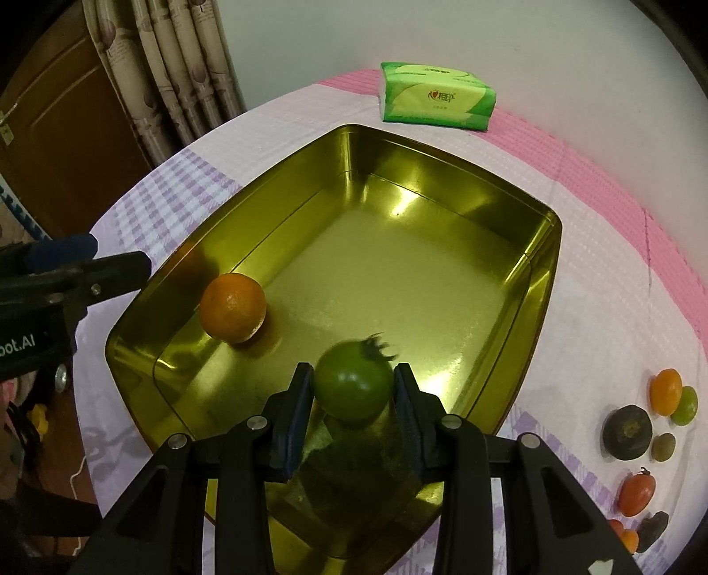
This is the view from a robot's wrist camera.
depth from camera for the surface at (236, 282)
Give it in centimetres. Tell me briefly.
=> It's about 13.7 centimetres away.
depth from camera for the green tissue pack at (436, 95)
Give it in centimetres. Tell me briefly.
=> It's about 23.3 centimetres away.
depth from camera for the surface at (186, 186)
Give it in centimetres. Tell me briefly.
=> It's about 23.9 centimetres away.
